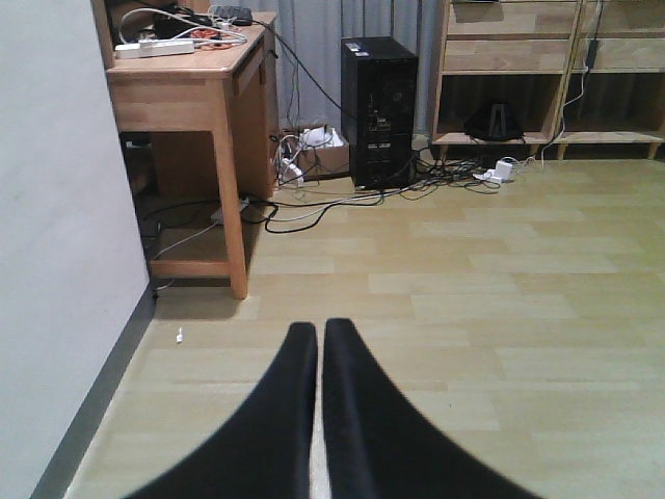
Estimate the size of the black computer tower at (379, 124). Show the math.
Physical size ≈ 70.0 cm
Endpoints: (379, 37), (379, 188)
Size in the image = 188 − 37 = 151 px
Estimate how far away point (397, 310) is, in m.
1.596
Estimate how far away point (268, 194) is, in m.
2.313
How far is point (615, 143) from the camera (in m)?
2.744
